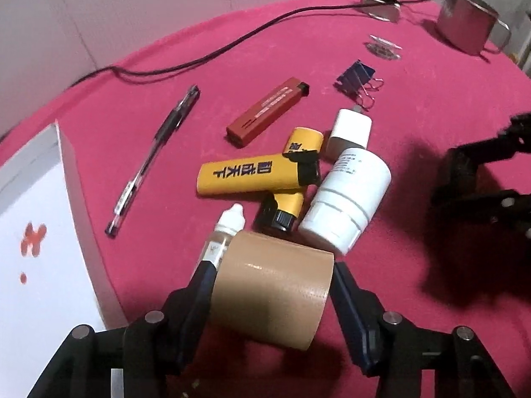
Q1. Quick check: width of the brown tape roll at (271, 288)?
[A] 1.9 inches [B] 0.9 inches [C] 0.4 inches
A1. [A]

